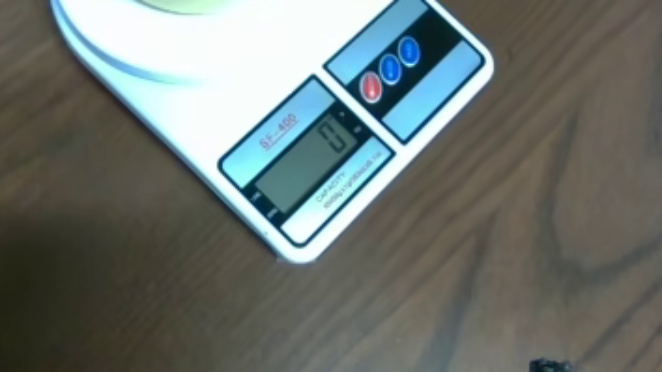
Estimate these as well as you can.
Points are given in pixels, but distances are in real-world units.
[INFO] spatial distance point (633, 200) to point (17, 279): 29.9 centimetres
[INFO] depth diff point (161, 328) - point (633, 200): -6.1 centimetres
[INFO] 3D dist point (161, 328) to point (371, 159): 12.4 centimetres
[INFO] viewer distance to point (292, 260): 27.2 centimetres
